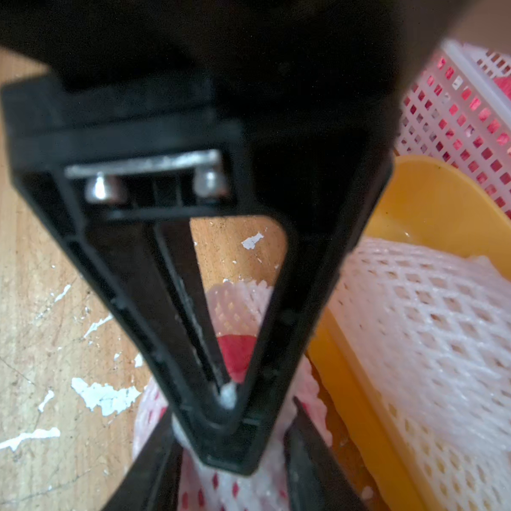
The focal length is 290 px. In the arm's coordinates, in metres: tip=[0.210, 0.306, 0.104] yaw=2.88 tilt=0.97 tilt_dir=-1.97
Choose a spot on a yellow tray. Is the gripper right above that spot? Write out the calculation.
Yellow tray: pixel (434, 210)
Where the gripper would land: (236, 412)
Gap right in the picture ≈ 0.172 m
Gap up in the picture ≈ 0.137 m
Picture right, in the arm's axes = (cos(yaw), sin(yaw)) = (cos(2.88), sin(2.88)) = (-0.966, 0.259)
Picture up, in the arm's axes = (-sin(yaw), cos(yaw)) = (-0.259, -0.966)
Move = gap right × picture right + gap up × picture up = 0.172 × (-0.966, 0.259) + 0.137 × (-0.259, -0.966) = (-0.202, -0.088) m
Goal = tip + move = (0.210, 0.306) + (-0.202, -0.088) = (0.008, 0.218) m
Length of the move = √((-0.202)² + (-0.088)²) = 0.220 m
Lined up (within 0.02 m)? 0.220 ≥ 0.02, so no
